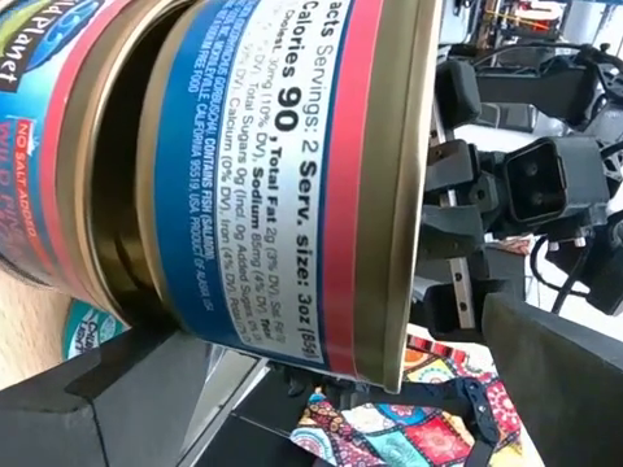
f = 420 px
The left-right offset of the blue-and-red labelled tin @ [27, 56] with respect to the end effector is 7 cm left.
